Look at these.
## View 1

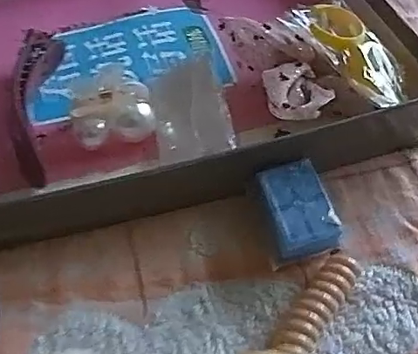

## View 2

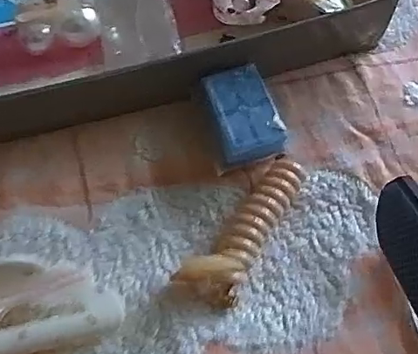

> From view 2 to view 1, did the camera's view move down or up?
Up
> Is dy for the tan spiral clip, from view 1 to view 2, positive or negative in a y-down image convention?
Negative
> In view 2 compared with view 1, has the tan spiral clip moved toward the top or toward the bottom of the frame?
Toward the top
